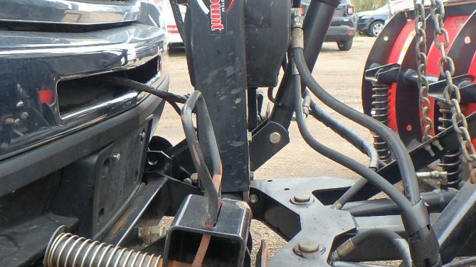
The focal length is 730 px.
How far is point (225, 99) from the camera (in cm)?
103.3
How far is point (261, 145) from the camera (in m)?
1.312
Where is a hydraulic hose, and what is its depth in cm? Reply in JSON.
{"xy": [407, 207], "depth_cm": 94.1}
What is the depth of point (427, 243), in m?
0.940
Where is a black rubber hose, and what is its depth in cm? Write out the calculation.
Location: (365, 123)
Edges: (292, 55), (419, 189)
Apparent span = √((419 − 292)² + (189 − 55)²) = 185 px
Actual span ≈ 25.4 cm
Distance = focal length × actual span / apparent span = 730 × 25.4 / 185 = 100.2 cm
